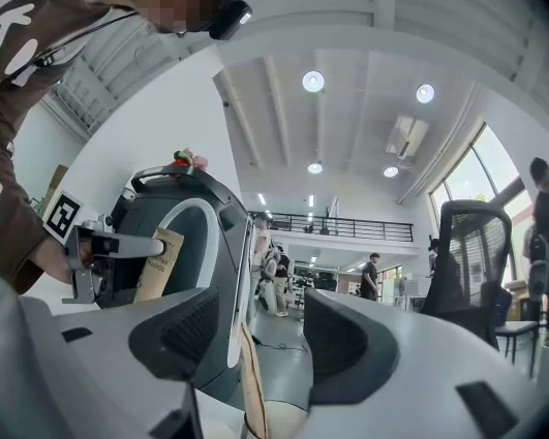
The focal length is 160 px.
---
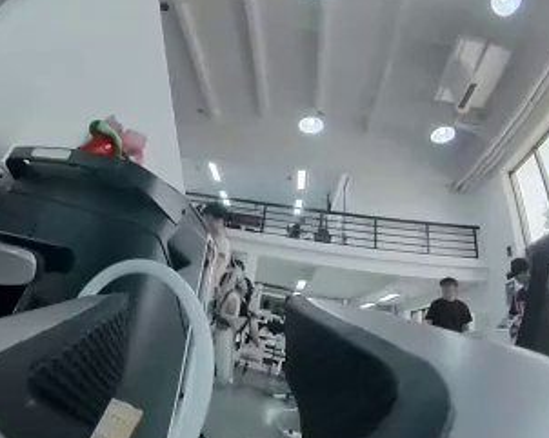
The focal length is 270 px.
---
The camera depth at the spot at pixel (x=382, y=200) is 706 cm.
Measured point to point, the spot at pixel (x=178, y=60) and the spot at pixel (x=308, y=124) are 364 cm apart.
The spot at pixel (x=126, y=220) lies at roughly 49 cm from the camera.
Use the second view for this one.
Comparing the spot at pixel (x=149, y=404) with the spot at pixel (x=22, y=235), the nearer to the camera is the spot at pixel (x=22, y=235).
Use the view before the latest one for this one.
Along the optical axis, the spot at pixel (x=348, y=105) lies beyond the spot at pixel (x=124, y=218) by 368 cm.
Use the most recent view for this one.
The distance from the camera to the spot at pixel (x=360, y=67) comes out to 558 cm.
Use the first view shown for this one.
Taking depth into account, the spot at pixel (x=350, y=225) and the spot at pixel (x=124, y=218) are 707 cm apart.
